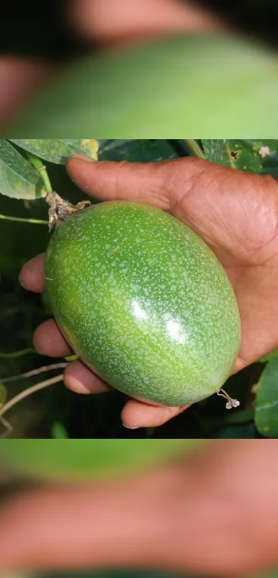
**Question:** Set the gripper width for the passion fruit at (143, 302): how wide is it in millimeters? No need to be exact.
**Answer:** 78 millimeters

